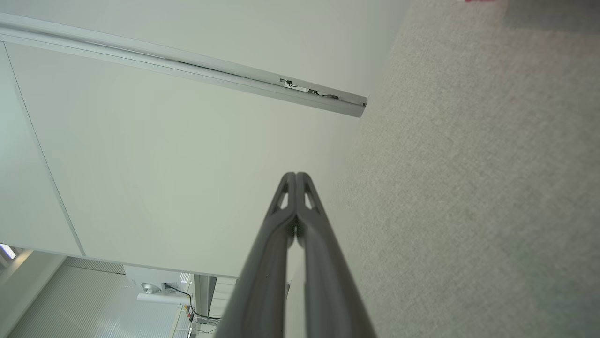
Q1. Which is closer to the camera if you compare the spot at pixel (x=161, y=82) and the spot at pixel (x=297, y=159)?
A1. The spot at pixel (x=161, y=82).

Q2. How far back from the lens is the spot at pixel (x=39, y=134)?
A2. 678 mm.

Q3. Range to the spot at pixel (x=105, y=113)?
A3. 654 mm.

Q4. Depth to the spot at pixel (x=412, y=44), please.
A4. 267 mm.

